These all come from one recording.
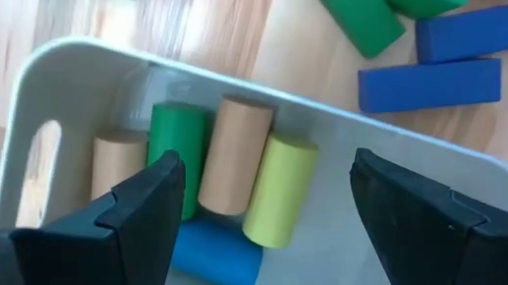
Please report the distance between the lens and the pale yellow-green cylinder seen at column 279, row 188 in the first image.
16.8 centimeters
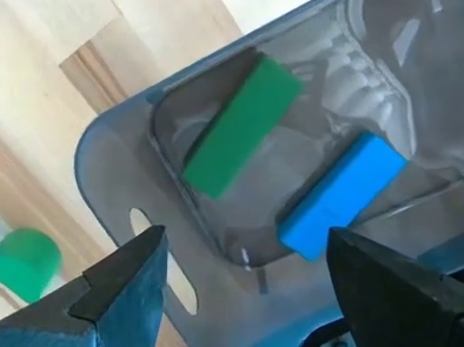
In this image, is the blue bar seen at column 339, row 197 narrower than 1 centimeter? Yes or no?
no
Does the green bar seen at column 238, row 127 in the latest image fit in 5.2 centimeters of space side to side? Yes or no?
yes
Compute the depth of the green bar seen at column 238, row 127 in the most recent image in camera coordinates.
18.9 centimeters
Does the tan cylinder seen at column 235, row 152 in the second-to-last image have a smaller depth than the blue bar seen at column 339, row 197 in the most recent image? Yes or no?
yes
